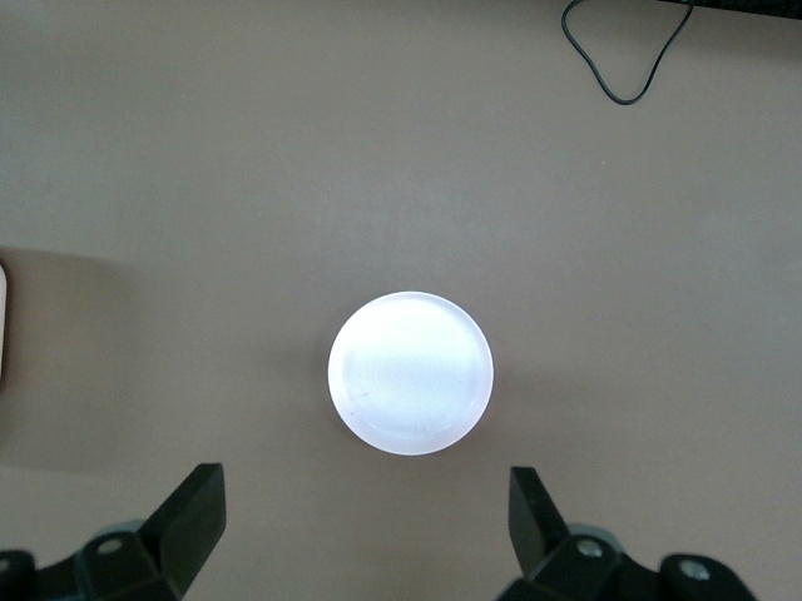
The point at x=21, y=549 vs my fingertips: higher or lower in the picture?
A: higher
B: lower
B
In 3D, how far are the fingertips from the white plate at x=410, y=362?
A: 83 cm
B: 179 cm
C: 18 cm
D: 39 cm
D
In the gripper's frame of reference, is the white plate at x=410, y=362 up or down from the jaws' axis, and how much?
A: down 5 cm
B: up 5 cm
A
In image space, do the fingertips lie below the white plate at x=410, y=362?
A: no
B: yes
B
